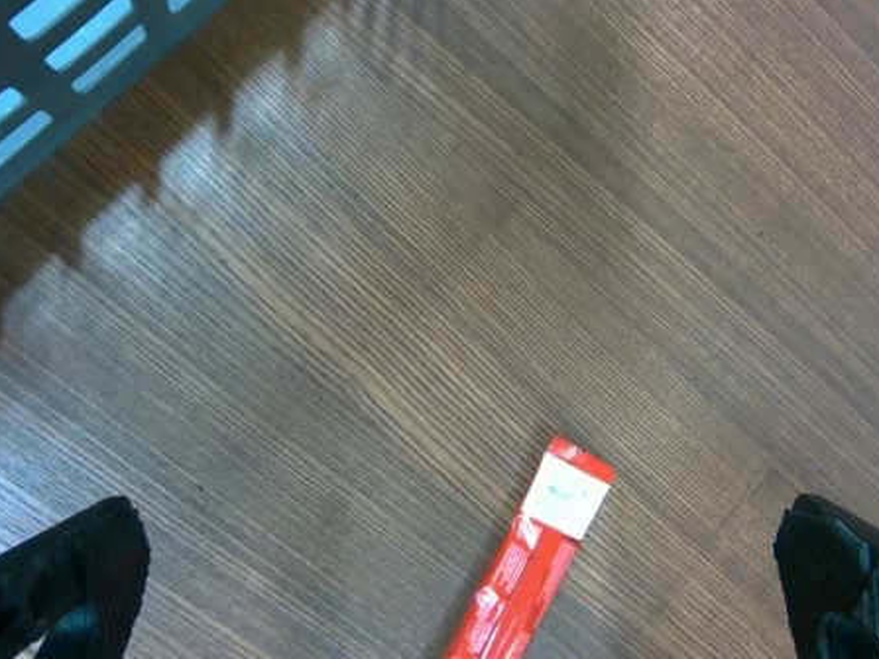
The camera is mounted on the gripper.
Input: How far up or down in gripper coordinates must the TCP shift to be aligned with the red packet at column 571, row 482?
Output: down 4.2 inches
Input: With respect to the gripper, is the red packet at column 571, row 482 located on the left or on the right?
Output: right
